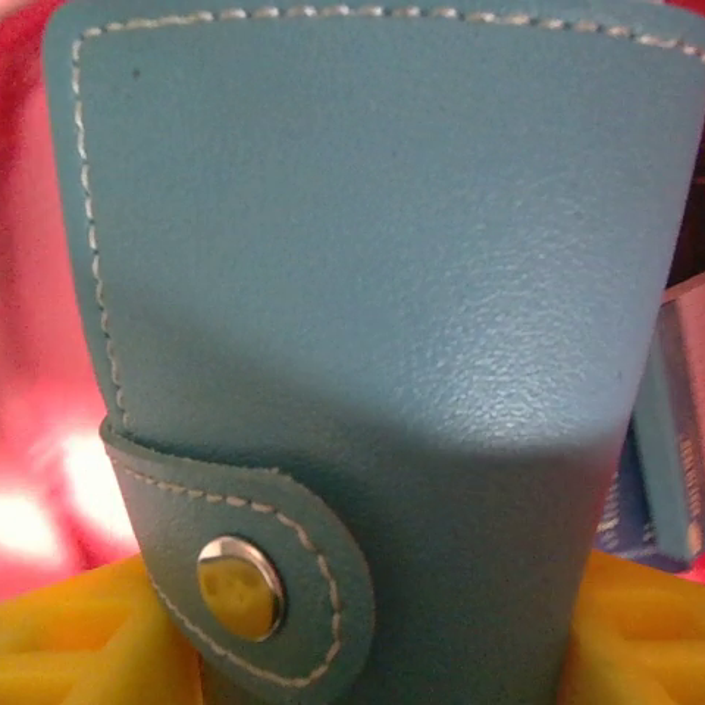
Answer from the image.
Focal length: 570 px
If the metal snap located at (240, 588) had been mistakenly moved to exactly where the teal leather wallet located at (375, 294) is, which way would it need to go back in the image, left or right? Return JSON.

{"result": "left"}

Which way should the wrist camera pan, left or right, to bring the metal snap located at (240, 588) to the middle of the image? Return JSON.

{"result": "left"}

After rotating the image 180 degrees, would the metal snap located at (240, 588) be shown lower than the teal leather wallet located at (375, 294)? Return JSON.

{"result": "no"}

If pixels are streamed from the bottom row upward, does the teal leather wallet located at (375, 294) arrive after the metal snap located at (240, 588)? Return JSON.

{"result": "yes"}

